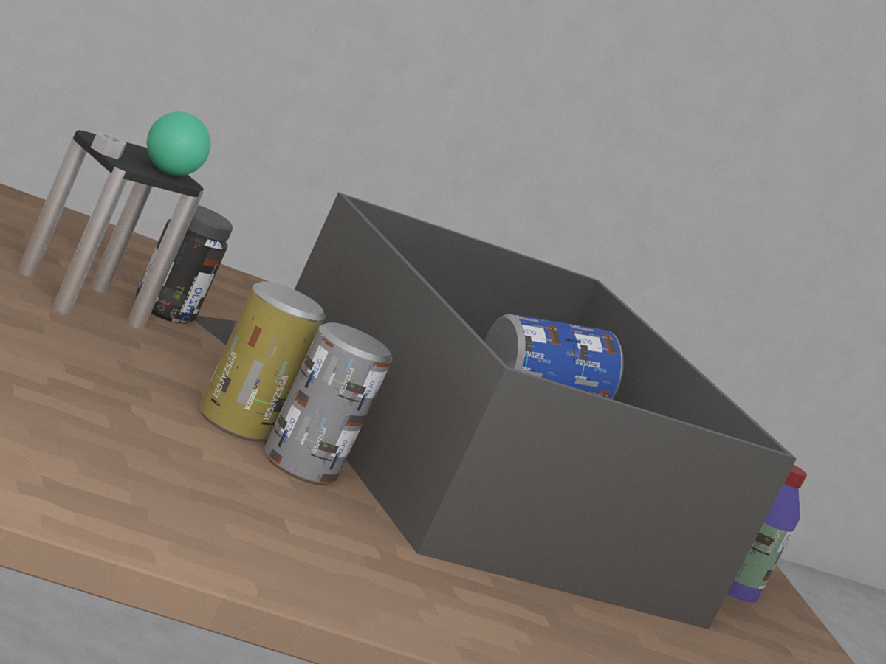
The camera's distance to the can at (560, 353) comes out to 2.18 meters.
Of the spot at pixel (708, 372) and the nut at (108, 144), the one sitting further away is the spot at pixel (708, 372).
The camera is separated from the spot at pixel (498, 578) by 2.01 meters.
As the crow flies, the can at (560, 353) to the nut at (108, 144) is 0.44 meters.
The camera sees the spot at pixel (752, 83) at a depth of 5.08 meters.
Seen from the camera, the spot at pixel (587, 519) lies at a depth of 2.03 meters.
